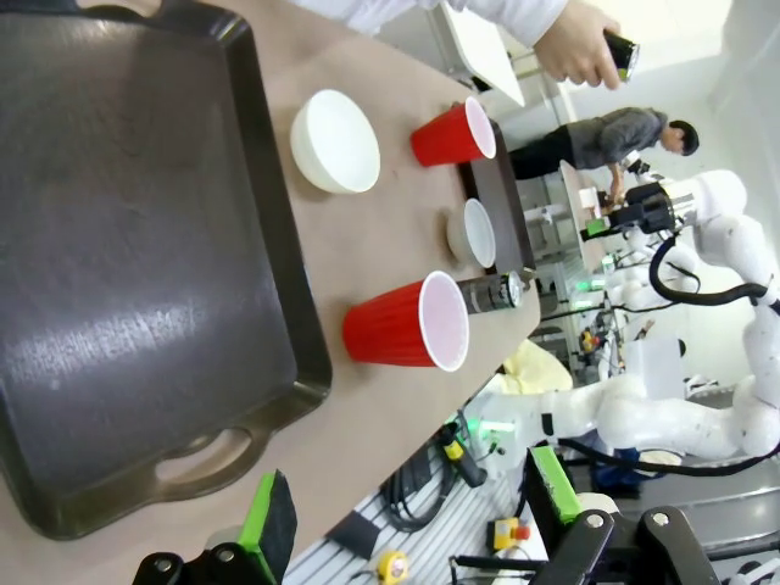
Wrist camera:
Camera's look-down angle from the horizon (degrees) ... 33 degrees
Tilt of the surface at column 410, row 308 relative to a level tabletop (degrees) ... 79 degrees
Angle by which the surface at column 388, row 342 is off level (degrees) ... 79 degrees
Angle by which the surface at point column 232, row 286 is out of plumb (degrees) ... 88 degrees
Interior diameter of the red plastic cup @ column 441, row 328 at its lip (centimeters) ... 9 cm
